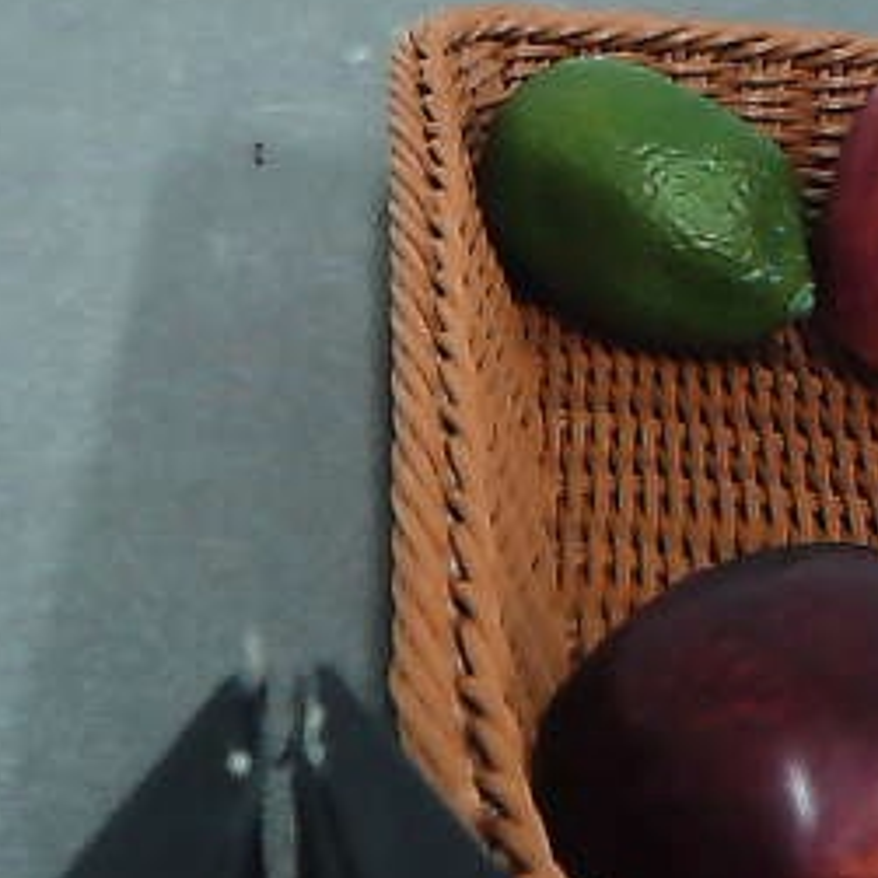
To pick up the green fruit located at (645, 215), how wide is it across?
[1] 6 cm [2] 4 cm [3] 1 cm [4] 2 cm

1

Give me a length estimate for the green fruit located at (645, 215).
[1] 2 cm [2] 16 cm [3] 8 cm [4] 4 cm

3

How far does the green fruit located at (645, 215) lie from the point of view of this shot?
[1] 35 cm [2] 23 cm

1

